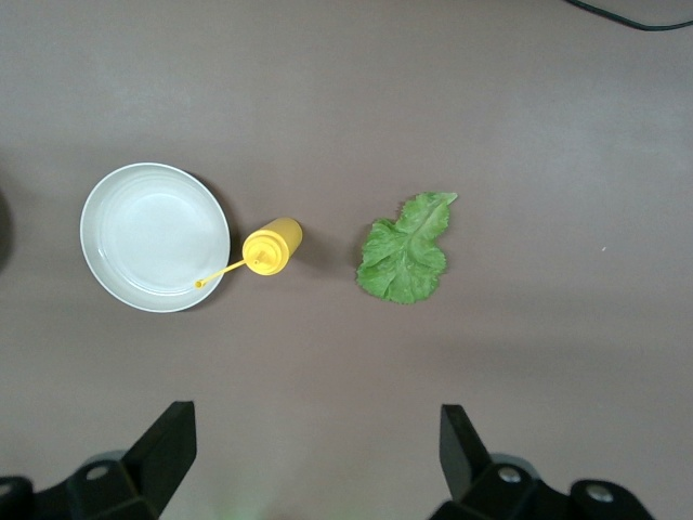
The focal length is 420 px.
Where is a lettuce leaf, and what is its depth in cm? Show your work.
Location: (403, 264)
Edges: (396, 301), (412, 200)
Apparent size = √((412 − 396)² + (301 − 200)²) = 102 px
Real size ≈ 14.0 cm
Depth = focal length × real size / apparent size = 420 × 14.0 / 102 = 57.6 cm
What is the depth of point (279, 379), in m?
0.61
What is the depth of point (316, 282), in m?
0.58
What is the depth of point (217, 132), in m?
0.54
